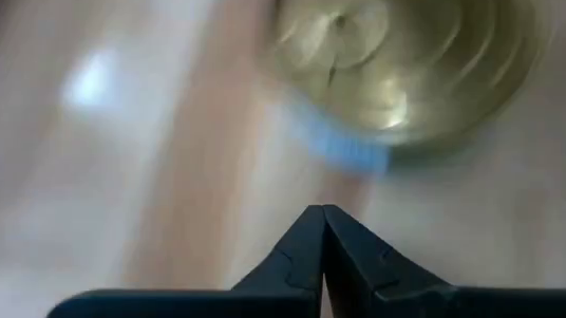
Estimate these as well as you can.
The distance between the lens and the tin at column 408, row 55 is 13.3 cm.
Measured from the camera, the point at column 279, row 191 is 13.0 cm away.
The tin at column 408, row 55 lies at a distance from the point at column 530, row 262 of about 8.5 cm.
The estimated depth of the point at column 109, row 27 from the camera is 17.2 cm.
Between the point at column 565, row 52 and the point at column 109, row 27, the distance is 20.1 cm.
